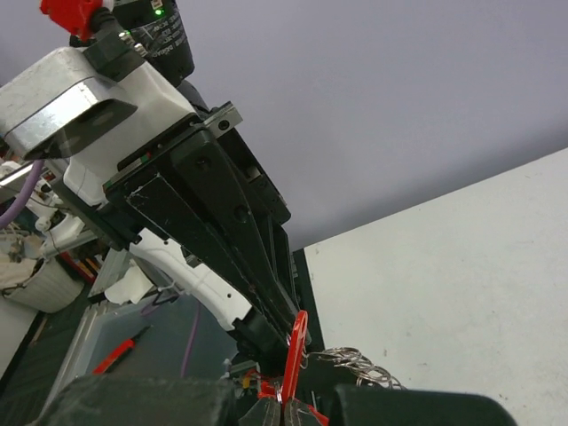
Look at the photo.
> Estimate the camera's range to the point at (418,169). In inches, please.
About 25.5 in.
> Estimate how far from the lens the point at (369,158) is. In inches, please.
About 24.6 in.
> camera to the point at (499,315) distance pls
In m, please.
About 0.482 m.
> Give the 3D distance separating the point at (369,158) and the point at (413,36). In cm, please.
About 20.3 cm.
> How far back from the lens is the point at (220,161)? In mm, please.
About 158 mm.
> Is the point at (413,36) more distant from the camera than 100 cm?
No.
